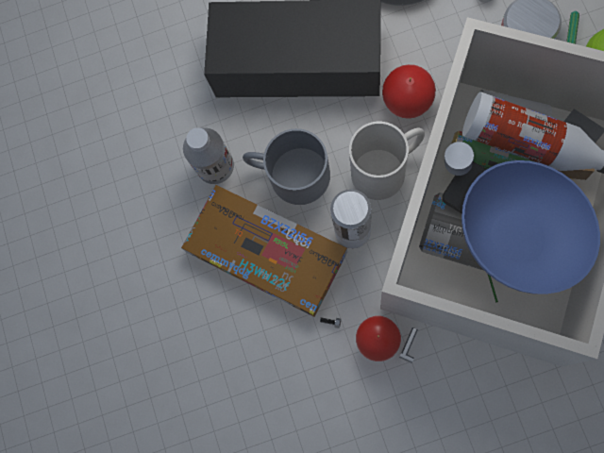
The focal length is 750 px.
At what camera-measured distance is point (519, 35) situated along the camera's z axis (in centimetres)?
97.4

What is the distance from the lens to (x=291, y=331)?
42.56 inches

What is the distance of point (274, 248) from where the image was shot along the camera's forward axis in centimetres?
107.9

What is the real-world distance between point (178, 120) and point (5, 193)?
0.962 ft

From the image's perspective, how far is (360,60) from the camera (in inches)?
42.36

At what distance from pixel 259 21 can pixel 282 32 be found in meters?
0.040

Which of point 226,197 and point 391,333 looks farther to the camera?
point 226,197

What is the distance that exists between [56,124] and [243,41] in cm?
33.6

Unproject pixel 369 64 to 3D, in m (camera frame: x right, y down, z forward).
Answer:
(0.096, -0.231, 1.073)

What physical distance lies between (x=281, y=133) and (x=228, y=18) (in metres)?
0.197

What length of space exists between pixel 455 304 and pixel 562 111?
0.398 metres

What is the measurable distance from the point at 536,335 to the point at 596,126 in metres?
0.345

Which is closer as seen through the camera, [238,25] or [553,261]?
[553,261]

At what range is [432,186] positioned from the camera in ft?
3.639

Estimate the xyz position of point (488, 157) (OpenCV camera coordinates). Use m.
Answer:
(0.258, -0.096, 1.043)

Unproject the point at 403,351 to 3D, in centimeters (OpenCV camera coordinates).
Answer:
(14.2, 17.5, 105.3)

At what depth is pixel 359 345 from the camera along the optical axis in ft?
3.368

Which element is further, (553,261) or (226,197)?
(226,197)

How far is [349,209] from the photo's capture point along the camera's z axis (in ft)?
3.206

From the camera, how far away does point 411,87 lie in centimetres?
107.5

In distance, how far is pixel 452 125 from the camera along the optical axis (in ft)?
3.701
